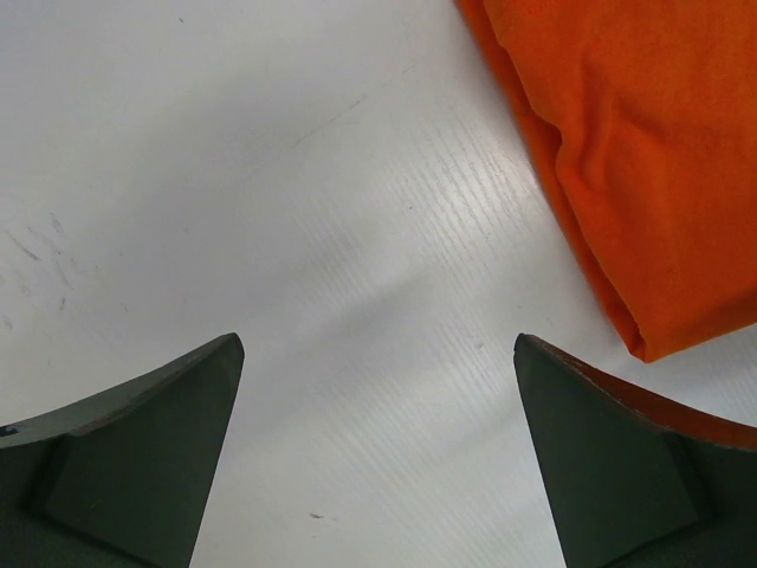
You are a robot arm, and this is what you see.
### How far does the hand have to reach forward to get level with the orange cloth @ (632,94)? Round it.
Around 0.11 m to go.

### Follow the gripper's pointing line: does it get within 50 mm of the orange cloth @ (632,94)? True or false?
false

